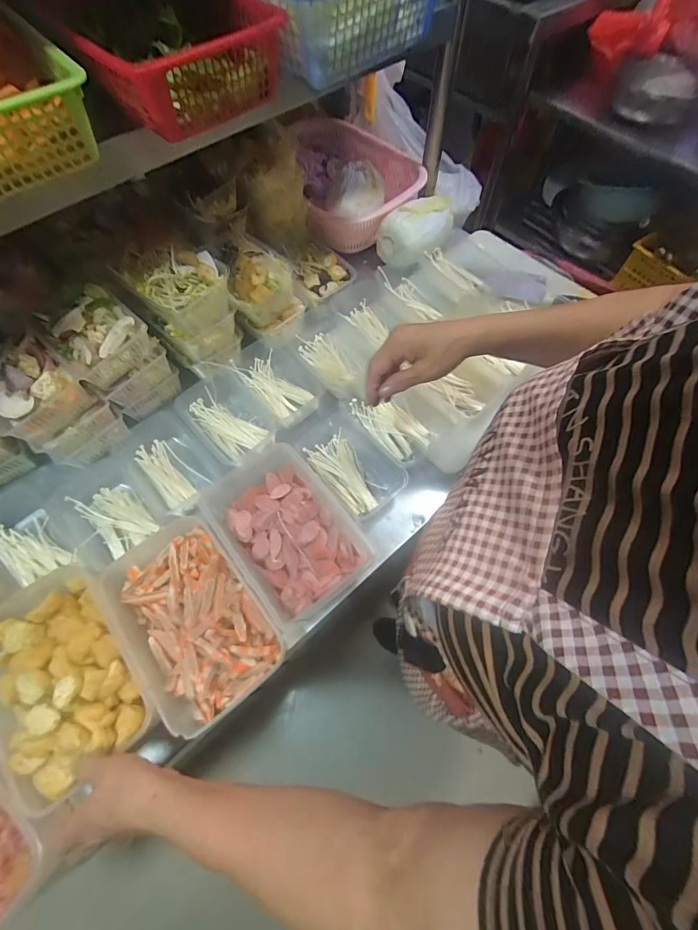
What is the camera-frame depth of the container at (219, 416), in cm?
64.1
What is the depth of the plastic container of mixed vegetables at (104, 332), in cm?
55.8
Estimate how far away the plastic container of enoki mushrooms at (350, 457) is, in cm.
61.1
